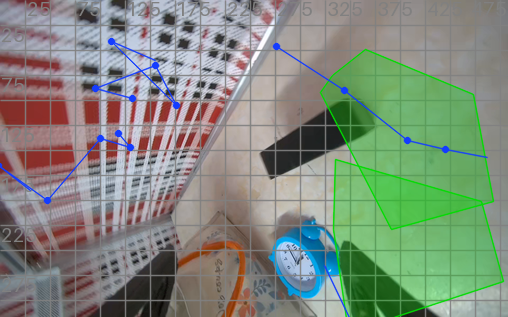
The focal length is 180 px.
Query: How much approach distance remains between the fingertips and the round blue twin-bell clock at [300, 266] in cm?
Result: 15.2 centimeters.
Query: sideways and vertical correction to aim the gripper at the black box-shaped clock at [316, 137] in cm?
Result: Right 6.9 centimeters and up 1.4 centimeters.
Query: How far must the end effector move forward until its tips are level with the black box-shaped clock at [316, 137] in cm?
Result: 13.1 centimeters.
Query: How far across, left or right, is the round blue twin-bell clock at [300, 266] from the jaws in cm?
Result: Right 8.2 centimeters.
